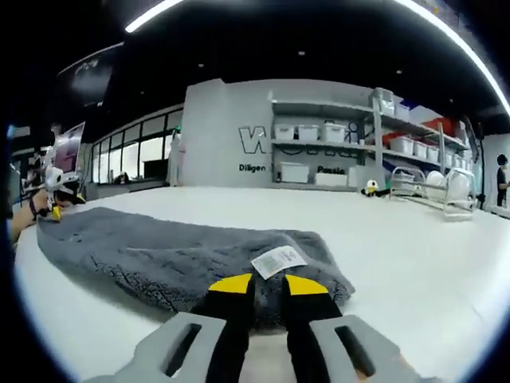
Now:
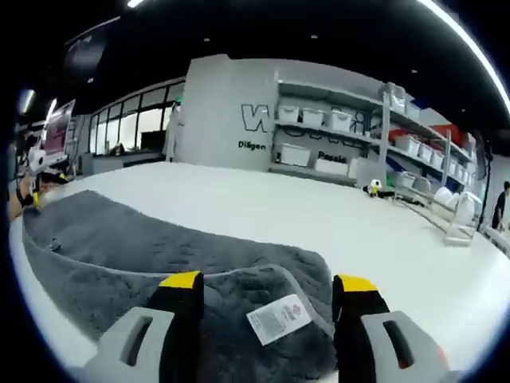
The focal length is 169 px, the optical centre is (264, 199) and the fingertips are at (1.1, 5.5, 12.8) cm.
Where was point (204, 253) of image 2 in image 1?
[215, 238]
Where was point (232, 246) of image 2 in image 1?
[239, 233]
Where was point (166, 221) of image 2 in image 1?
[177, 221]
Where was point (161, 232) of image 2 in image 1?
[175, 228]
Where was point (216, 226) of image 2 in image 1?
[224, 224]
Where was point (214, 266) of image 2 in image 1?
[224, 244]
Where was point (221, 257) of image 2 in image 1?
[229, 239]
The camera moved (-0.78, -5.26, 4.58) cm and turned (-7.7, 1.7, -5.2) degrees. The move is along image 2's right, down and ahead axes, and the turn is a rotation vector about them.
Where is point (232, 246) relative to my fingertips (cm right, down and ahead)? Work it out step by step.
Same point in image 1: (239, 233)
Lens distortion: small
Without the rotation = (239, 233) rotated by (7.7, -1.7, 5.2) degrees = (232, 207)
Disparity in y = 207 - 246 = -39 px
Pixels from centre = 207 - 199 = 8 px
Depth = (focal length * move down - pixels from centre * move ahead) / disparity = (169 * (-5.26) - 8 * 4.58) / (-39) = (-888.94 - 36.64) / (-39) = -925.58 / (-39) = 23.7 cm
Right of the camera: about -4.7 cm
Down from the camera: about 6.9 cm
From the fingertips = (right, down, depth) - fingertips = (-4.7, 6.9, 23.7) - (1.1, 5.5, 12.8) = (-5.8, 1.4, 10.9) cm
Between the fingers? no
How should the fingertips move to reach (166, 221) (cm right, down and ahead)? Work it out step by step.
Same point in image 1: (177, 221)
Lens distortion: noticeable, but triangulation still works here
Without the rotation = (177, 221) rotated by (7.7, -1.7, 5.2) degrees = (170, 190)
Disparity in y = 190 - 221 = -31 px
Pixels from centre = 190 - 199 = -9 px
Depth = (focal length * move down - pixels from centre * move ahead) / disparity = (169 * (-5.26) - (-9) * 4.58) / (-31) = (-888.94 - (-41.22)) / (-31) = -847.72 / (-31) = 27.3 cm
Right of the camera: about -18.0 cm
Down from the camera: about 4.1 cm
From the fingertips = (right, down, depth) - fingertips = (-18.0, 4.1, 27.3) - (1.1, 5.5, 12.8) = (-19.1, -1.4, 14.5) cm
Between the fingers? no
